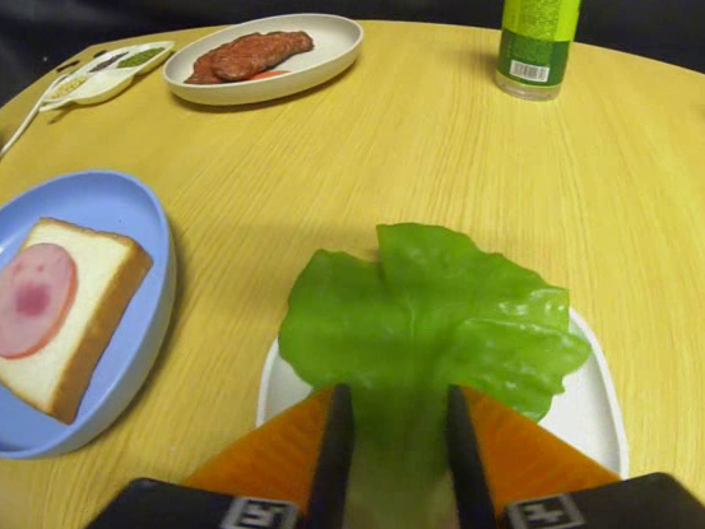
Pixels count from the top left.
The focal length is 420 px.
- spatial distance the green lettuce leaf at [425, 320] to the blue plate at [138, 217]: 18.0 centimetres
- the blue plate at [138, 217] depth estimate: 22.8 centimetres
- est. distance the white tray at [598, 409] to the small condiment tray at [107, 74]: 58.8 centimetres
- the small condiment tray at [107, 74] observed depth: 40.3 centimetres
- the green lettuce leaf at [425, 320] depth from viewpoint: 16.5 centimetres
- depth excess of the point at [593, 121] over the white tray at [598, 409]: 14.2 centimetres
